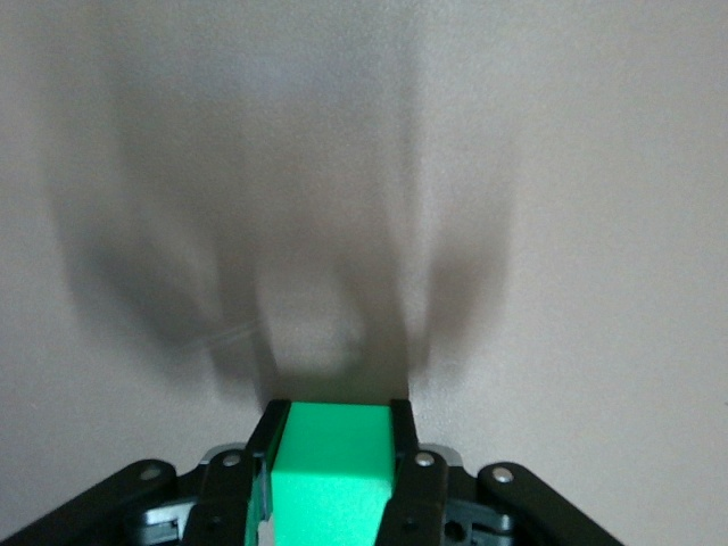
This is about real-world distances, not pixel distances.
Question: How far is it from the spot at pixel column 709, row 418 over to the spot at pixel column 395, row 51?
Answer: About 6.8 inches.

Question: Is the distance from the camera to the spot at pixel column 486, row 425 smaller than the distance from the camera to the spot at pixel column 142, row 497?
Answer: No.

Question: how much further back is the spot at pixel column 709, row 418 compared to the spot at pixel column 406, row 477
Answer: About 2.3 inches.

